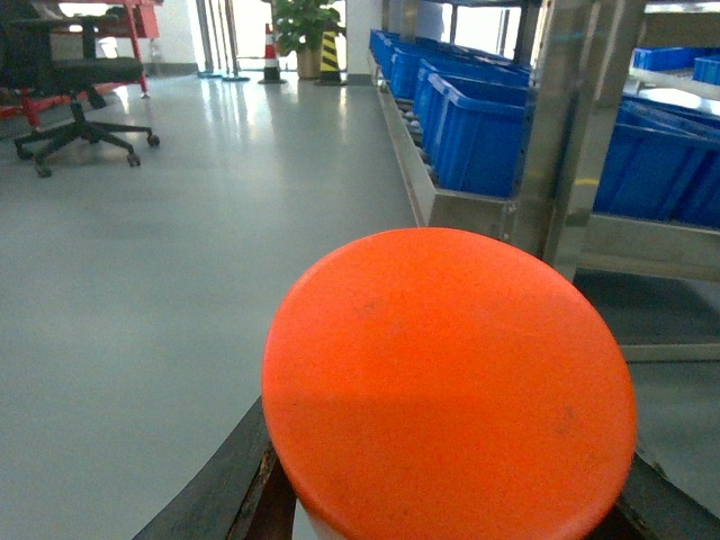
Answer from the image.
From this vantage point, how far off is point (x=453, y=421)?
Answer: Around 6.2 centimetres.
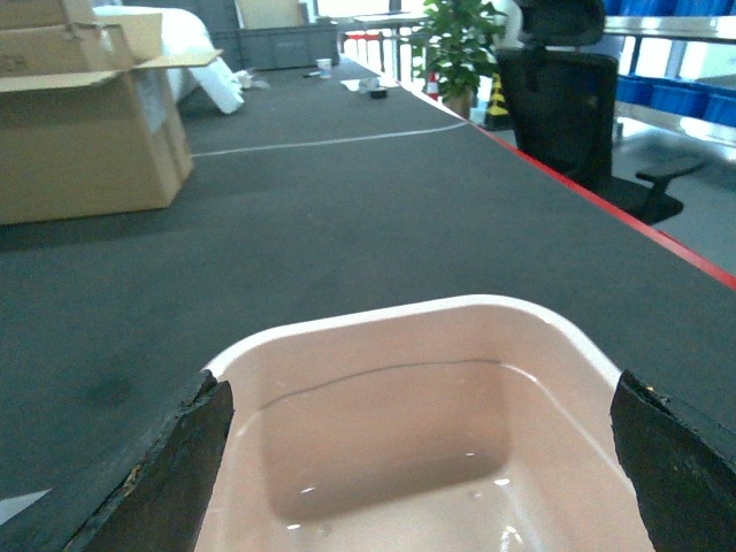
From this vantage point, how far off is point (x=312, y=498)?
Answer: Around 33.7 centimetres.
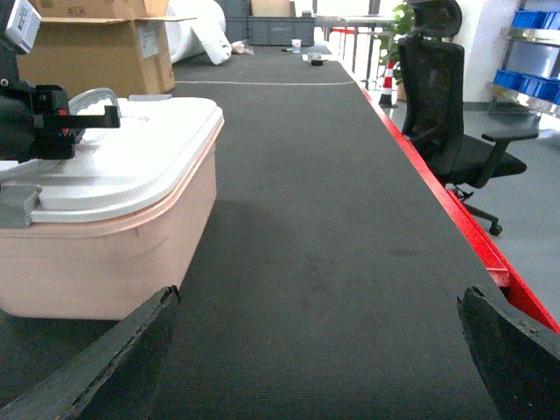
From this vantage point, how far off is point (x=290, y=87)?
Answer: Around 140.9 centimetres.
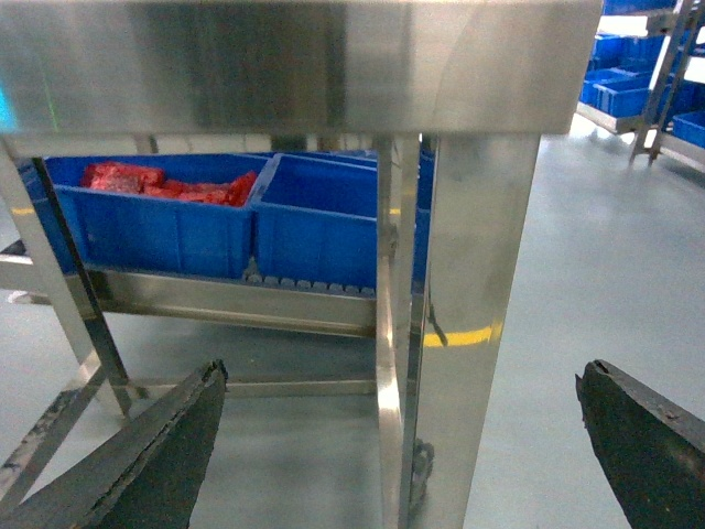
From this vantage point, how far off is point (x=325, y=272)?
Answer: Around 97.1 centimetres.
